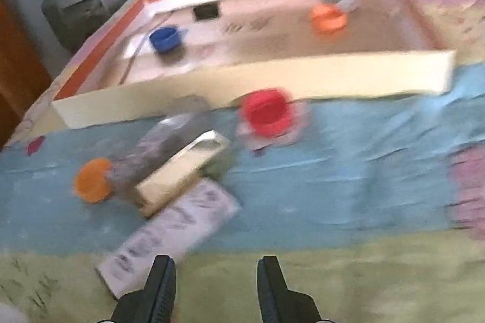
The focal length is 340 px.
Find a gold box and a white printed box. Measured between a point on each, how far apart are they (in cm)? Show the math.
Gold box: at (182, 176), depth ≈ 17.9 cm
White printed box: at (171, 236), depth ≈ 16.0 cm
Offset in the image plane ≈ 2.9 cm
Depth offset = 17.9 − 16.0 = 1.9 cm
Straight-line distance = √(offset in the image plane² + depth offset²) = √(2.9² + 1.9²) = 3.5 cm
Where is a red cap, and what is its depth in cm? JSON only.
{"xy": [269, 114], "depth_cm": 19.8}
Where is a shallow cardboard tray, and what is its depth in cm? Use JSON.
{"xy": [252, 78], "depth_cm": 20.4}
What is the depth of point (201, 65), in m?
0.267
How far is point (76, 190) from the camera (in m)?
0.207
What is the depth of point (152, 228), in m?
0.167
